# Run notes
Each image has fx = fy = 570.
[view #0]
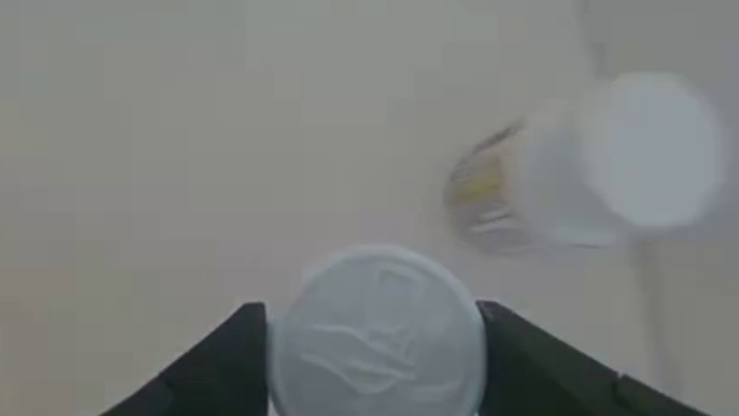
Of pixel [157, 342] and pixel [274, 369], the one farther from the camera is pixel [157, 342].
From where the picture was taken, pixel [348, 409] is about 9.1 cm away.
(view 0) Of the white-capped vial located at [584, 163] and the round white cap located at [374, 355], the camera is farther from the white-capped vial.
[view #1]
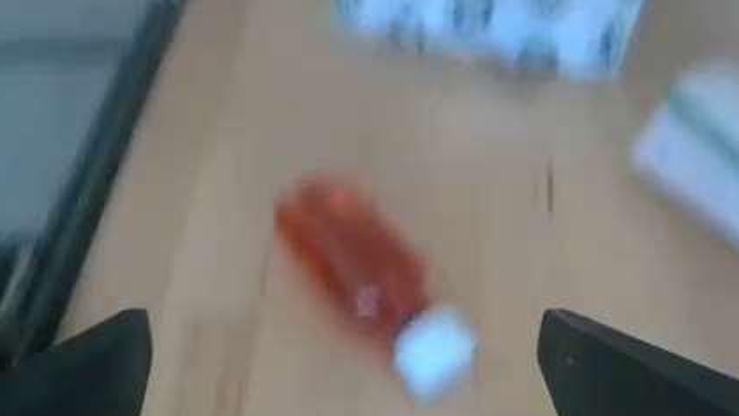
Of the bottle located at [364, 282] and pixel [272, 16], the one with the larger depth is pixel [272, 16].
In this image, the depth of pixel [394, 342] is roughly 24.2 cm.
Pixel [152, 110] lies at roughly 34.9 cm from the camera.
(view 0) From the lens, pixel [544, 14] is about 26.8 cm away.
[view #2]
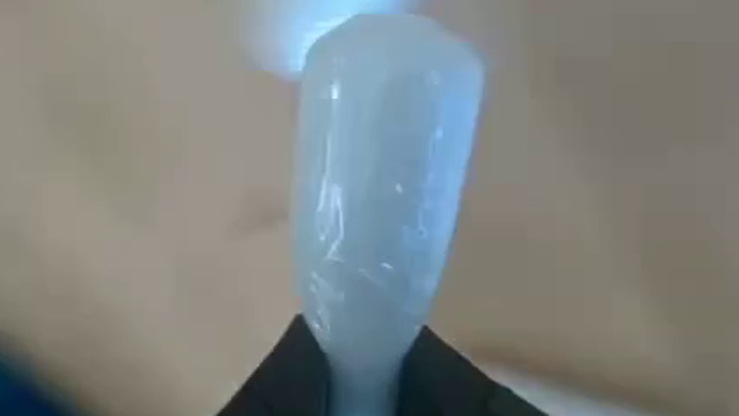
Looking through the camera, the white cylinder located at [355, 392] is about 8.7 cm away.
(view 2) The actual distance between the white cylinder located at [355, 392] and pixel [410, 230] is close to 2.7 cm.
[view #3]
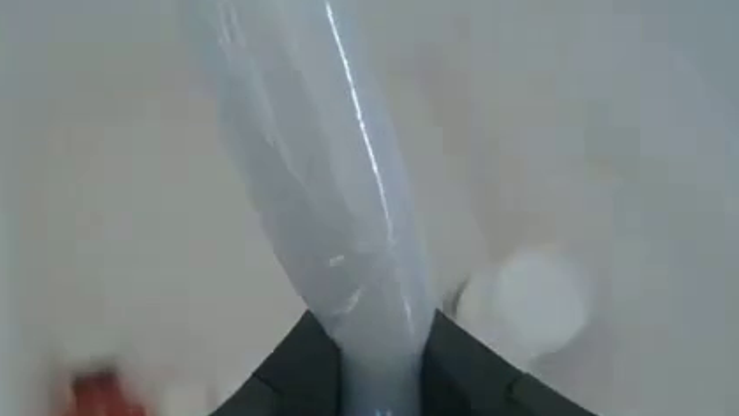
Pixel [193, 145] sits 37.0 cm from the camera.
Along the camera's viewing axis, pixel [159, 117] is 37.3 cm out.
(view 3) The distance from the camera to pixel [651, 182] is 43.2 cm.
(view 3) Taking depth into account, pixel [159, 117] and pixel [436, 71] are 19.9 cm apart.
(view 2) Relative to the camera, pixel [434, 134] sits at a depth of 8.0 cm.
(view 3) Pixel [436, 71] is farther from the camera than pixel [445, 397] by 35.4 cm.
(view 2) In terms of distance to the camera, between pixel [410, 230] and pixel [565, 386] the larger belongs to pixel [565, 386].
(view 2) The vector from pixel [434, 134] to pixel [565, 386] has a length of 11.5 cm.
